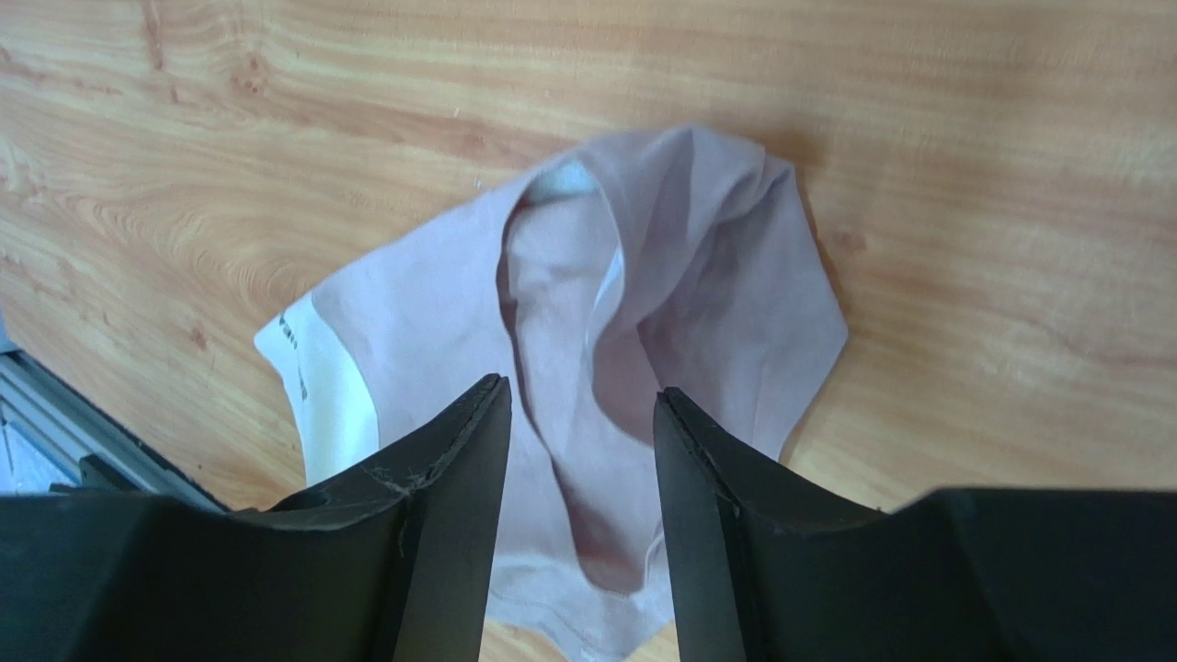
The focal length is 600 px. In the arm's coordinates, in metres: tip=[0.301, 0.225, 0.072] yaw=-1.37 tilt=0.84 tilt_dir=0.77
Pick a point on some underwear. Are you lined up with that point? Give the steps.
Underwear: at (718, 291)
Going straight down, the gripper lands at: (665, 351)
Error right in the image ≈ 0.017 m
Error up in the image ≈ 0.021 m
Image right, in the arm's axes = (cos(yaw), sin(yaw)) = (cos(-1.37), sin(-1.37)) = (0.199, -0.980)
Image up, in the arm's axes = (-sin(yaw), cos(yaw)) = (0.980, 0.199)
Move = error right × image right + error up × image up = 0.017 × (0.199, -0.980) + 0.021 × (0.980, 0.199) = (0.024, -0.012) m
Target = tip + move = (0.301, 0.225) + (0.024, -0.012) = (0.325, 0.213) m
Length of the move = √(0.024² + (-0.012)²) = 0.027 m
Lined up (within 0.02 m)? 0.027 ≥ 0.02, so no
